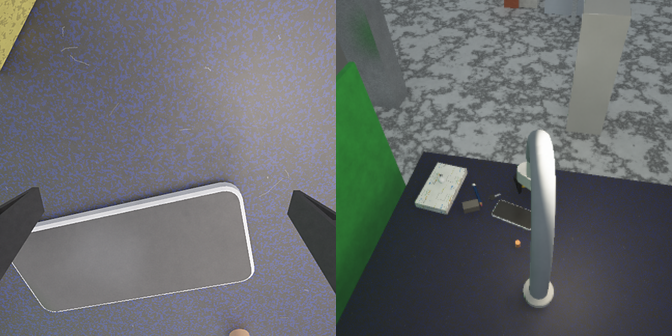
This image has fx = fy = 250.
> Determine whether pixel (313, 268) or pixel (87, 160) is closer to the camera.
pixel (87, 160)
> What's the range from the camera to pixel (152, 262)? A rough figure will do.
157 mm
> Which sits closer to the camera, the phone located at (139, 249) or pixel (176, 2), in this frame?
pixel (176, 2)
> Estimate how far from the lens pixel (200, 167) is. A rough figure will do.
138 mm
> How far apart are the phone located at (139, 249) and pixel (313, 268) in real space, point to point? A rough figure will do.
118 mm
